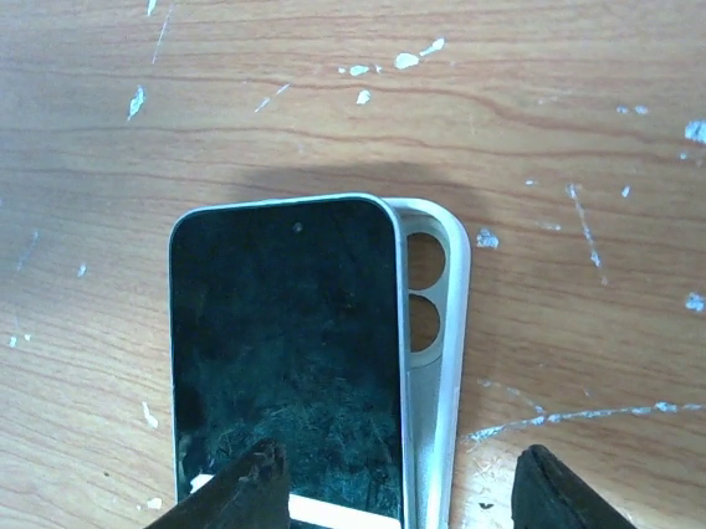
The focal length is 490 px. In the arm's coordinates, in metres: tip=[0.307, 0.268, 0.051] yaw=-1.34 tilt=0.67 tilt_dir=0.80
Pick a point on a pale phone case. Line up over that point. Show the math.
Pale phone case: pixel (435, 366)
Spot straight below the gripper: (455, 429)
Error right in the picture ≈ -0.007 m
Error up in the picture ≈ 0.016 m
Picture right, in the arm's axes = (cos(yaw), sin(yaw)) = (cos(-1.34), sin(-1.34)) = (0.229, -0.973)
Picture up, in the arm's axes = (-sin(yaw), cos(yaw)) = (0.973, 0.229)
Move = error right × picture right + error up × picture up = -0.007 × (0.229, -0.973) + 0.016 × (0.973, 0.229) = (0.014, 0.010) m
New position = tip + move = (0.307, 0.268) + (0.014, 0.010) = (0.321, 0.278) m
Distance to move = √(0.014² + 0.010²) = 0.017 m
Lined up already (within 0.02 m)? 0.017 < 0.02, so yes
